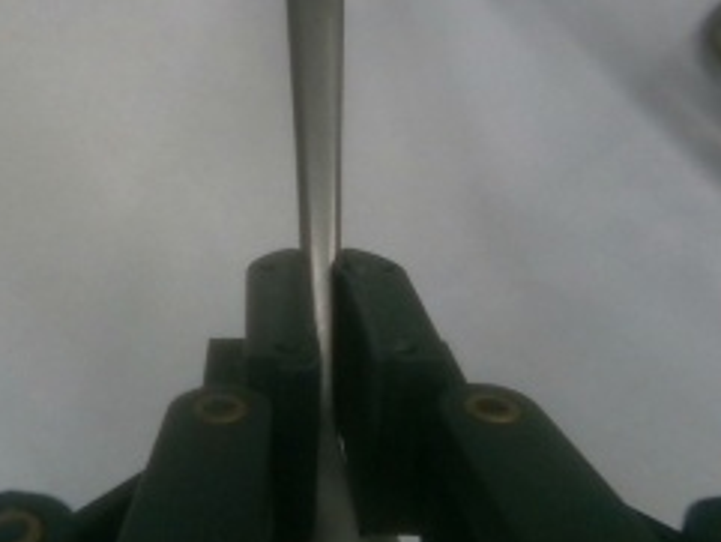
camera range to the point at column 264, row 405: 6.8 cm.
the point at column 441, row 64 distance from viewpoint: 17.2 cm.
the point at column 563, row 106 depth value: 17.3 cm.
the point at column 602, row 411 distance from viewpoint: 16.8 cm.
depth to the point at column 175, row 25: 16.8 cm.
